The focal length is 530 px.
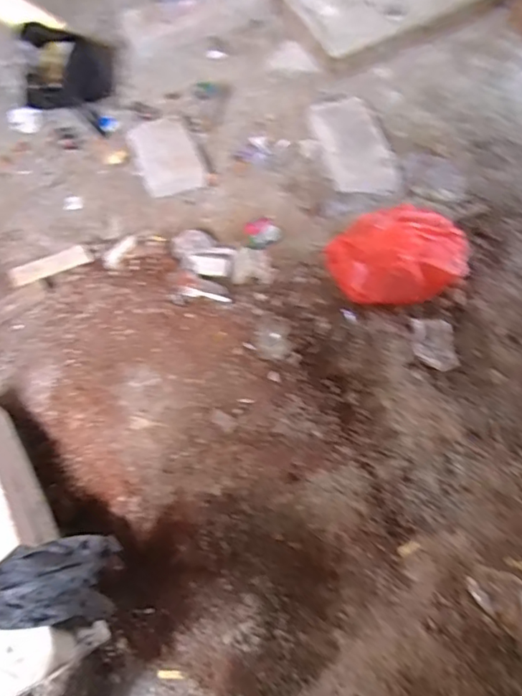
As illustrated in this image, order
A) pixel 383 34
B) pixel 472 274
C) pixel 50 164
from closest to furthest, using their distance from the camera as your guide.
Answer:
pixel 472 274
pixel 50 164
pixel 383 34

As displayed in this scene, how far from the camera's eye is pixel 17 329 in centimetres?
145.7

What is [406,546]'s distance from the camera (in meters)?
1.243

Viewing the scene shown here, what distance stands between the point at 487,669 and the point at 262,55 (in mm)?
1978

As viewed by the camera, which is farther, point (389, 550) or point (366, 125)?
point (366, 125)

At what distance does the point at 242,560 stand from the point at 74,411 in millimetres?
528

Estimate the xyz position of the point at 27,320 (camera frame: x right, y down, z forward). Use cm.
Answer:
(-65.9, -7.8, 147.4)

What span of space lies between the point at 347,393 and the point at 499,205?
80.6 centimetres

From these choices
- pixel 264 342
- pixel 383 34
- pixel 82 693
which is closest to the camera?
pixel 82 693

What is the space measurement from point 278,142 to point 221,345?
0.801m

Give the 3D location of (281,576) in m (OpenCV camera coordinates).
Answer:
(0.047, 0.523, 1.190)

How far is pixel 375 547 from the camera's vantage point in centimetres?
123.4

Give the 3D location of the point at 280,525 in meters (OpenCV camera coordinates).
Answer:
(0.045, 0.409, 1.203)

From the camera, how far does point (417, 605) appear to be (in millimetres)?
1205

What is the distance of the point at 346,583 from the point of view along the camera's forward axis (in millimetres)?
1194

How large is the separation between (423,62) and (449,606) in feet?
5.765

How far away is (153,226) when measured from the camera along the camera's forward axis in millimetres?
1689

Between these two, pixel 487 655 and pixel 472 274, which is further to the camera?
pixel 472 274

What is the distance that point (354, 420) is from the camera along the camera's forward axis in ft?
4.593

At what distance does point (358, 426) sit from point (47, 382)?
0.798 meters

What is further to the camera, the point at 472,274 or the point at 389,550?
the point at 472,274

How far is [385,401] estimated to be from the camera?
1.415 meters

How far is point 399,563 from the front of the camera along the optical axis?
1230 mm
